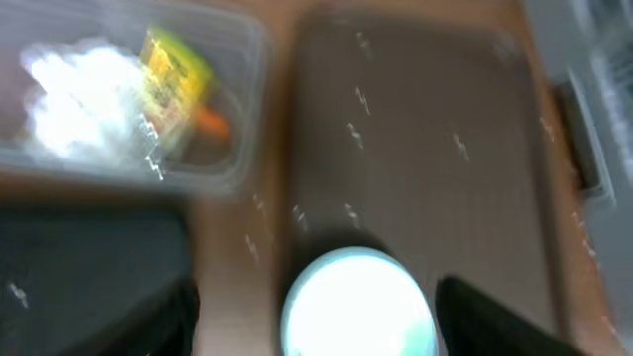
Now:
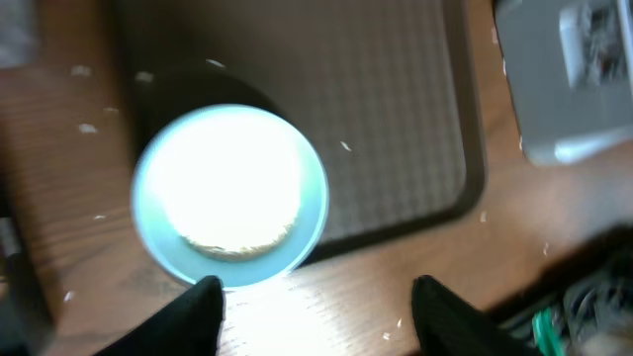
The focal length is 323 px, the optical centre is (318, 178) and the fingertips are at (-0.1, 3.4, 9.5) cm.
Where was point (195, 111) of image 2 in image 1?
[328, 251]
